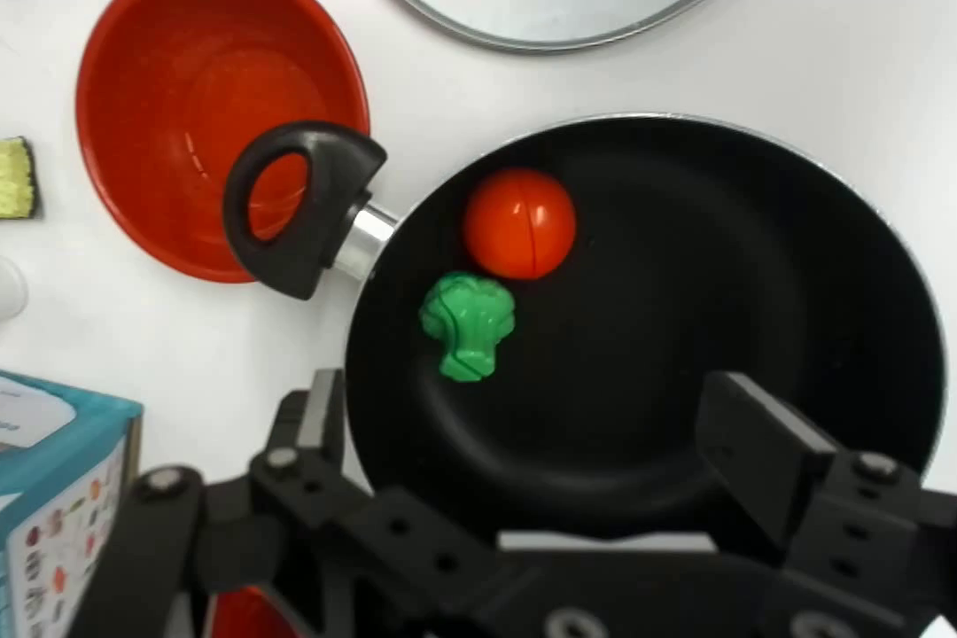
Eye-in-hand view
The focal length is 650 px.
I'm curious how wide the red ball seen at <520, 222> is. [inches] Tell me briefly.
The red ball seen at <520, 222>: about 2.1 inches.
I'd like the distance from the camera to the red ball seen at <520, 222>. [inches] Tell me briefly.
12.1 inches.
Estimate the camera's range to the red bowl seen at <205, 72>. [inches] Tell me briefly.
Its depth is about 14.9 inches.
depth of the black handle
[inches] Tell me briefly.
It's 11.5 inches away.
